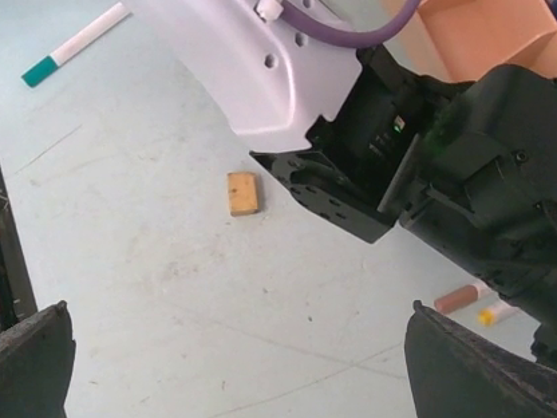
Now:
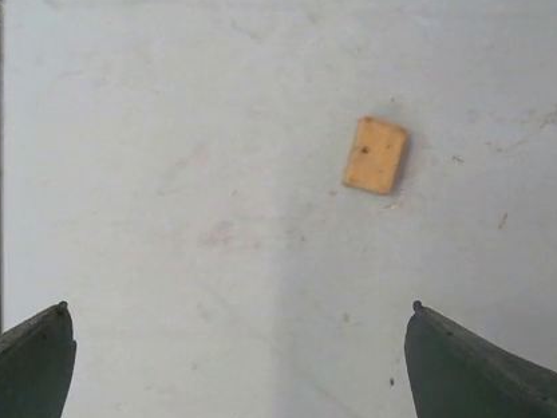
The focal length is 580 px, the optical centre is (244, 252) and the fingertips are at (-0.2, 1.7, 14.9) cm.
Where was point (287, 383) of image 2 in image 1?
[245, 345]
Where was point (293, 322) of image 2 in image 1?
[234, 305]
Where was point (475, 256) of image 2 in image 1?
[327, 226]
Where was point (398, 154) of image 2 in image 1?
[254, 185]
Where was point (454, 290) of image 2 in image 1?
[324, 249]
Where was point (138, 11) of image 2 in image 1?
[84, 170]
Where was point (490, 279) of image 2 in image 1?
[342, 235]
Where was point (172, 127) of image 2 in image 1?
[123, 223]
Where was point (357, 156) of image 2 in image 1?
[231, 195]
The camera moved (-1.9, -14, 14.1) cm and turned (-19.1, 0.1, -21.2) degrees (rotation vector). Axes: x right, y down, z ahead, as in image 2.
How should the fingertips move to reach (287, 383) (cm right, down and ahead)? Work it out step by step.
Same point in image 1: (245, 345)
Lens distortion: small
With the camera's turn undone = (245, 345) rotated by (19.1, -0.1, 21.2) degrees = (246, 148)
Shift in y = 148 - 383 = -235 px
Pixels from centre = 148 - 252 = -104 px
Depth = (focal length × move down - pixels from centre × move ahead) / shift = (580 × (-14) - (-104) × 14.1) / (-235) = (-8120 - (-1466.4)) / (-235) = -6653.6 / (-235) = 28.3 cm
Right of the camera = (x - centre x) × depth / focal length = (287 - 244) × 28.3 / 580 = 2.1 cm
Down from the camera = (y - centre y) × depth / focal length = (383 - 252) × 28.3 / 580 = 6.4 cm
Offset = (right, down, depth) - fingertips = (2.1, 6.4, 28.3) - (-0.2, 1.7, 14.9) = (2.3, 4.7, 13.4) cm
If I closed now, would that point be between the fingertips? no
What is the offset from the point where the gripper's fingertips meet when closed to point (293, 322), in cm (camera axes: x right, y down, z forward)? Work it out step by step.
Same point in image 1: (234, 305)
Lens distortion: small
With the camera's turn undone = (234, 305) rotated by (19.1, -0.1, 21.2) degrees = (250, 106)
Shift in y = 106 - 322 = -216 px
Pixels from centre = 106 - 252 = -146 px
Depth = (focal length × move down - pixels from centre × move ahead) / shift = (580 × (-14) - (-146) × 14.1) / (-216) = (-8120 - (-2058.6)) / (-216) = -6061.4 / (-216) = 28.1 cm
Right of the camera = (x - centre x) × depth / focal length = (293 - 244) × 28.1 / 580 = 2.4 cm
Down from the camera = (y - centre y) × depth / focal length = (322 - 252) × 28.1 / 580 = 3.4 cm
Offset = (right, down, depth) - fingertips = (2.4, 3.4, 28.1) - (-0.2, 1.7, 14.9) = (2.6, 1.7, 13.2) cm
If I closed now, would that point be between the fingertips? no
